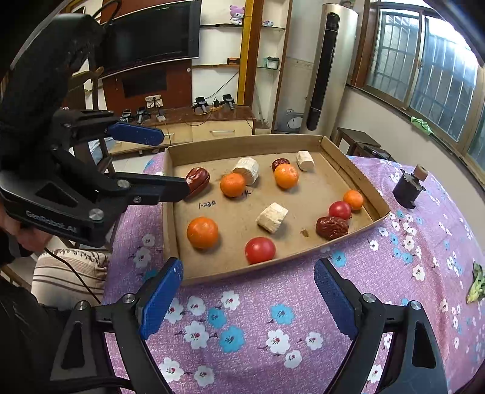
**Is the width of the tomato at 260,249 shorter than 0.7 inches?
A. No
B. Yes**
A

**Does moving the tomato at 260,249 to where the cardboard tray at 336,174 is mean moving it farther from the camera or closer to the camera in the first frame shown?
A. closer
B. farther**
B

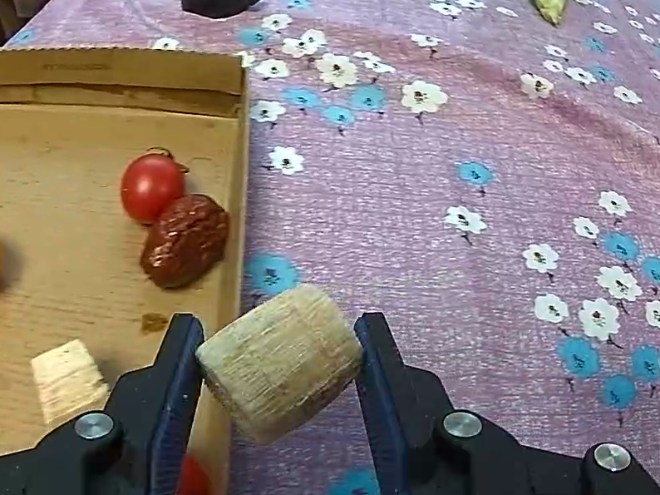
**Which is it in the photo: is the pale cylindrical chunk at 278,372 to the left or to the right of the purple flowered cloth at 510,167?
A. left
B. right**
A

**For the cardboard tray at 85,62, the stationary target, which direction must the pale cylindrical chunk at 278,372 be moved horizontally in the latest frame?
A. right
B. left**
B

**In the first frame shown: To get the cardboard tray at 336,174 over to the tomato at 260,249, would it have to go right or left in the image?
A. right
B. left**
B

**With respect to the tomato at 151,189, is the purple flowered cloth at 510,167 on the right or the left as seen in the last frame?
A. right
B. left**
A

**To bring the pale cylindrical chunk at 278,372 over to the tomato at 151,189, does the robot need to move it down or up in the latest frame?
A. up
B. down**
A

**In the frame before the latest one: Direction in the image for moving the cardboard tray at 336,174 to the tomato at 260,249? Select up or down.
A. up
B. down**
B

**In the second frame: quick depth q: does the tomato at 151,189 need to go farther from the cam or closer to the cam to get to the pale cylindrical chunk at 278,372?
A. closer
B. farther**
A

